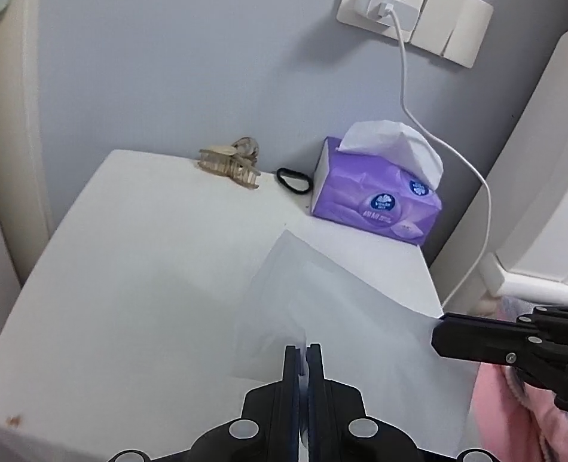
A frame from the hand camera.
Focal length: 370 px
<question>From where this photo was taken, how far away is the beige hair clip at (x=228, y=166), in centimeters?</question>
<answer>around 39.5 cm</answer>
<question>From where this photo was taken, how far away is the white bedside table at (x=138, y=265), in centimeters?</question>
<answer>around 27.9 cm</answer>
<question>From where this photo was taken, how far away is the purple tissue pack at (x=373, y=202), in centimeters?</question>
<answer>around 36.3 cm</answer>
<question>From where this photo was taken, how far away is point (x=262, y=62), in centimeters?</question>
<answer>around 36.2 cm</answer>
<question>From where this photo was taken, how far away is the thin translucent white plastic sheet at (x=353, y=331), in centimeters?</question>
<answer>around 15.2 cm</answer>
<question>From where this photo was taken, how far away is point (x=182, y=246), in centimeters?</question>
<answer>around 30.7 cm</answer>
